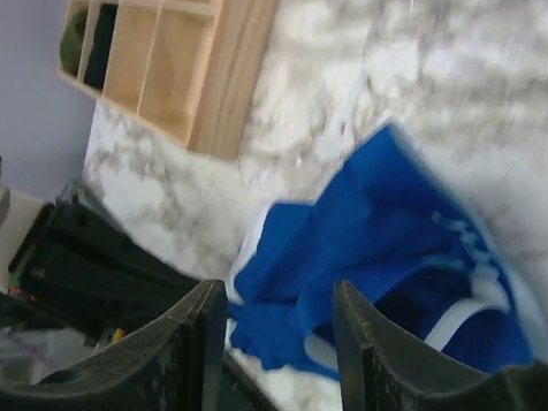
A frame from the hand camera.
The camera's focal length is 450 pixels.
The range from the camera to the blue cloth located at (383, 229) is 22.9 cm.
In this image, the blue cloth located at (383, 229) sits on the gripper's right.
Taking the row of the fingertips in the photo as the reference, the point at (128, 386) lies below it.
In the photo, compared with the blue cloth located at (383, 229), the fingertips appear lower.
